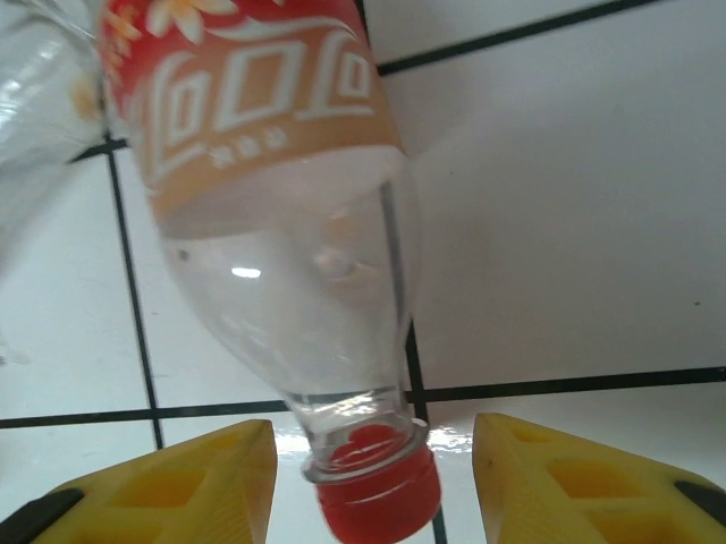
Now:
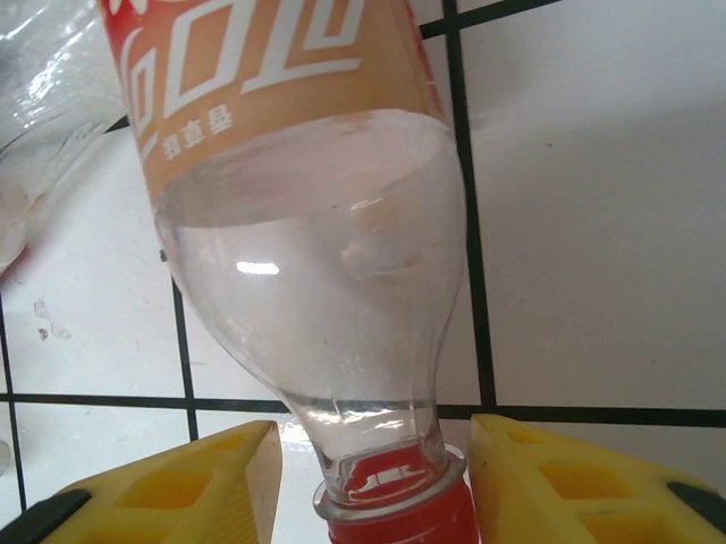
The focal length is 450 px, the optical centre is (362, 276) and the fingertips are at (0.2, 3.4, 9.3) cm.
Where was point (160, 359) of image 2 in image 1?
[122, 375]
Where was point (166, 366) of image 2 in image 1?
[128, 381]
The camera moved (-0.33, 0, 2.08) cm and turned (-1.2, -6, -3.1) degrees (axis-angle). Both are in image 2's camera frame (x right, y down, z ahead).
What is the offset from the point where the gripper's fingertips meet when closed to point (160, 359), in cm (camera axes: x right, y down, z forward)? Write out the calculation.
In image 1: (122, 375)
Lens distortion: small, but the point shifts too little to triangulate reliably
Estimated depth ≈ 15.6 cm
Right of the camera = (x - centre x) · depth / focal length = (160 - 362) · 15.6 / 450 = -7.0 cm
Down from the camera = (y - centre y) · depth / focal length = (359 - 276) · 15.6 / 450 = 2.9 cm
From the fingertips = (right, down, depth) - fingertips = (-7.0, 2.9, 15.6) - (0.2, 3.4, 9.3) = (-7.2, -0.5, 6.3) cm
If I closed now, would that point be between the fingertips? no
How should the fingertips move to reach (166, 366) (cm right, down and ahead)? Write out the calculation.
In image 1: (128, 381)
Lens distortion: small, but the point shifts too little to triangulate reliably
Estimated depth ≈ 15.5 cm
Right of the camera = (x - centre x) · depth / focal length = (166 - 362) · 15.5 / 450 = -6.8 cm
Down from the camera = (y - centre y) · depth / focal length = (366 - 276) · 15.5 / 450 = 3.1 cm
From the fingertips = (right, down, depth) - fingertips = (-6.8, 3.1, 15.5) - (0.2, 3.4, 9.3) = (-7.0, -0.3, 6.2) cm
If I closed now, would that point be between the fingertips? no
